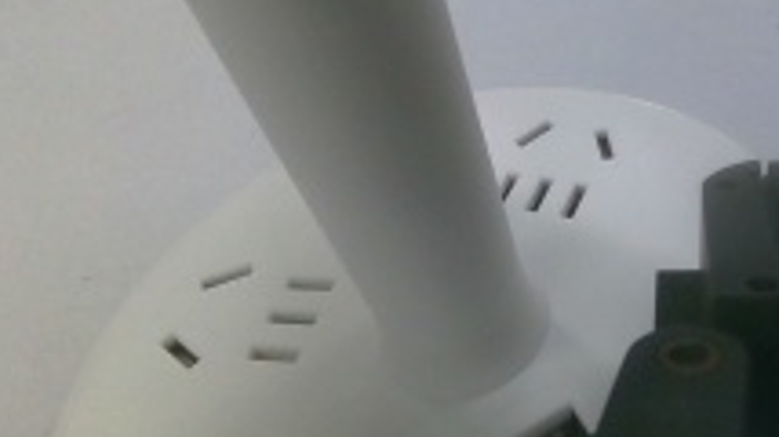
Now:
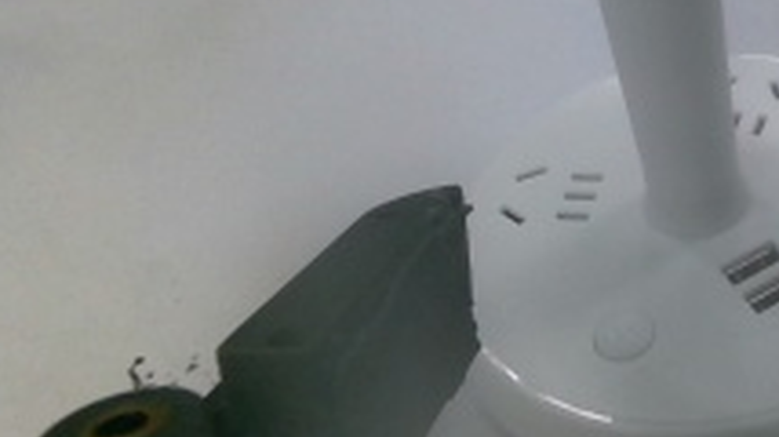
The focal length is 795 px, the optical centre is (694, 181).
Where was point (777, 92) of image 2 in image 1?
[604, 149]
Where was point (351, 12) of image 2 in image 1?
out of view
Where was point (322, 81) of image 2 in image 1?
[14, 97]
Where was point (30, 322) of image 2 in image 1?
out of view
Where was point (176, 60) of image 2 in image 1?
out of view
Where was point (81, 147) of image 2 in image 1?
out of view
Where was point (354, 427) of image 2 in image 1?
on the gripper
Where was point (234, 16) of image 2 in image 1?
out of view
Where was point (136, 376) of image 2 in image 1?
out of view
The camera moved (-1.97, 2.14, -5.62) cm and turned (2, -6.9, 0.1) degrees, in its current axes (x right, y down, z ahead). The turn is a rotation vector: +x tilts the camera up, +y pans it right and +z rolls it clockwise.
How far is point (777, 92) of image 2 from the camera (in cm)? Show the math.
In image 1: (604, 149)
Lens distortion: small
Without the rotation = (604, 149) rotated by (-2, 6.9, -0.1) degrees = (700, 177)
Parallax in y = 177 - 92 = 85 px
Pixels from centre = 177 - 181 = -4 px
Depth = (focal length * move down - pixels from centre * move ahead) / parallax = (795 * 2.14 - (-4) * (-5.62)) / 85 = (1701.3 - 22.48) / 85 = 1678.82 / 85 = 19.8 cm
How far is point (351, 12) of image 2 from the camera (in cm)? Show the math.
In image 1: out of view, so can't triangulate
Depth ~ 32.4 cm
